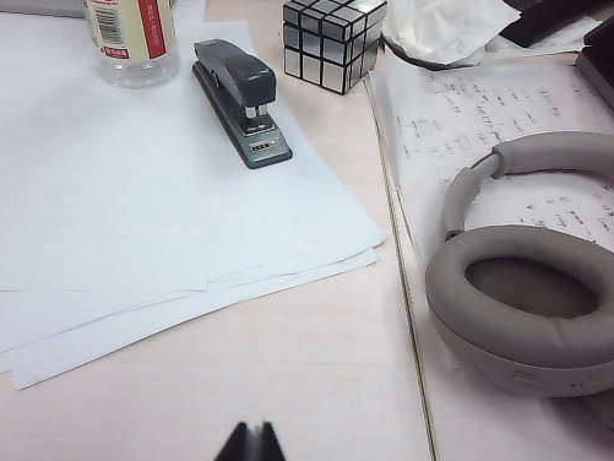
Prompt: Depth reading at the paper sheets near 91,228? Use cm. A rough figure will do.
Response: ~34 centimetres.

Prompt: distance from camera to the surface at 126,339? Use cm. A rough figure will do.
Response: ~29 centimetres.

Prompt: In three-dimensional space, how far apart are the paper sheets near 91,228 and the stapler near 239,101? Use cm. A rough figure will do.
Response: ~13 centimetres.

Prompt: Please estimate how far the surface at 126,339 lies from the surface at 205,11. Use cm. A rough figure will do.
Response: ~35 centimetres.

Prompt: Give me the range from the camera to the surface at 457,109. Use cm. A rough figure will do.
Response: ~43 centimetres.

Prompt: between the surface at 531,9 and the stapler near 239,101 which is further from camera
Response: The surface at 531,9.

